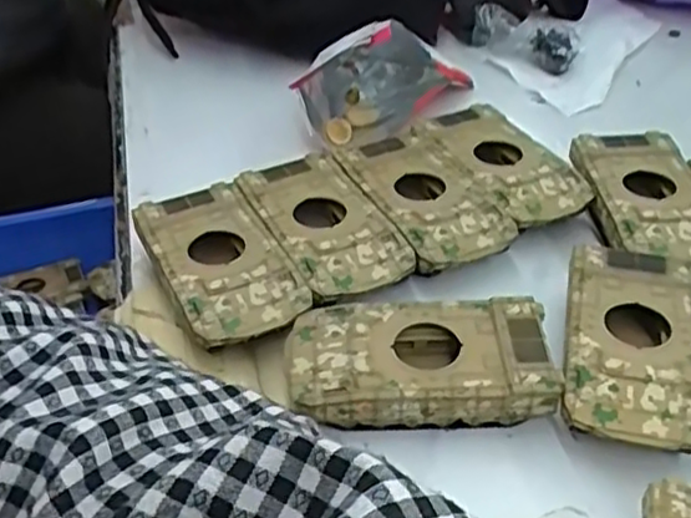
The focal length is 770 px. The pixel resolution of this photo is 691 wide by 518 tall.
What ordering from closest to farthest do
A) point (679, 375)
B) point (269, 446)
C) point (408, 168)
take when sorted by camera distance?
point (269, 446) < point (679, 375) < point (408, 168)

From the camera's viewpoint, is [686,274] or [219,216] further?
[219,216]

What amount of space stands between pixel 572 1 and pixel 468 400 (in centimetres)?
40.7

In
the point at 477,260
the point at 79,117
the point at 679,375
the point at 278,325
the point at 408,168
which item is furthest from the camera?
the point at 79,117

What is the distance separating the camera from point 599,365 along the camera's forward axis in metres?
0.28

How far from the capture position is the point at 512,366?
0.892 feet

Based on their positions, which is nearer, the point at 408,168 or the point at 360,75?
the point at 408,168

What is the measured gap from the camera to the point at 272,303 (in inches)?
12.10

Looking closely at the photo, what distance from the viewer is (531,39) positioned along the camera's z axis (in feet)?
1.67

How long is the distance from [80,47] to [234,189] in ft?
1.73

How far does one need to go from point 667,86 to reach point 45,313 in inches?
15.99

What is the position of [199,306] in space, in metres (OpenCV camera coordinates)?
(-0.057, 0.019, 0.301)

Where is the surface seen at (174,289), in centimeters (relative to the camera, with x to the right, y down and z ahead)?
(-6.9, 1.2, 31.2)

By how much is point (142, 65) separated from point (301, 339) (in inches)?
11.85

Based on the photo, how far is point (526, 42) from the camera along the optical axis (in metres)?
0.51

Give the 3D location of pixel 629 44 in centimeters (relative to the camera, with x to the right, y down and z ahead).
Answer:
(19.1, -14.4, 52.2)

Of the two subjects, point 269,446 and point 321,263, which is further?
point 321,263

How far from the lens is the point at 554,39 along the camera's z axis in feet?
1.64

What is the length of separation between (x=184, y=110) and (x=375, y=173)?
6.72 inches

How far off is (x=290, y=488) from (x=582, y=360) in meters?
0.15

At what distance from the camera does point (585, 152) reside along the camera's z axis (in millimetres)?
384

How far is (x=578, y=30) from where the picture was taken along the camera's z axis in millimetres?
527

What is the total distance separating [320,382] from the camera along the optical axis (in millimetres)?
275
